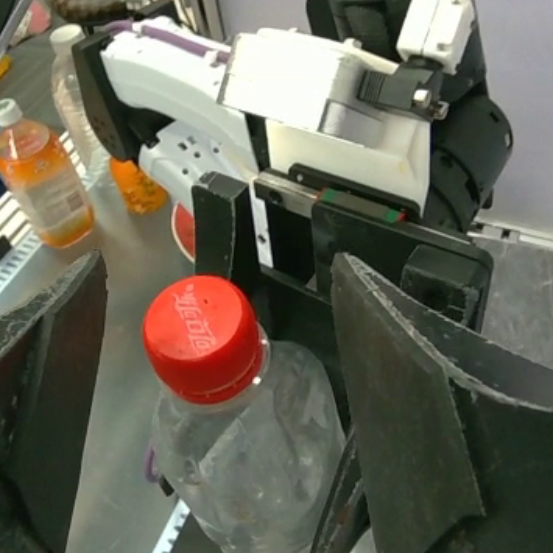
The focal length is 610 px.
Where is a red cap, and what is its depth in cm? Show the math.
Location: (201, 332)
Edge pixels: (182, 279), (223, 400)
Size in pixels = √((223 - 182)² + (400 - 279)²) = 128 px
Real size ≈ 3.3 cm
Distance = focal length · real size / size in pixels = 610 · 3.3 / 128 = 15.7 cm
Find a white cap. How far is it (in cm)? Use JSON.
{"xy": [7, 114], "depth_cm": 68.8}
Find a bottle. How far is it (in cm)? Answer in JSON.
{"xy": [246, 430], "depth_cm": 16.7}
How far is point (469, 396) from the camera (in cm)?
6.9
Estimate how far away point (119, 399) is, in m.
0.627
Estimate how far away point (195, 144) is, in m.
0.522
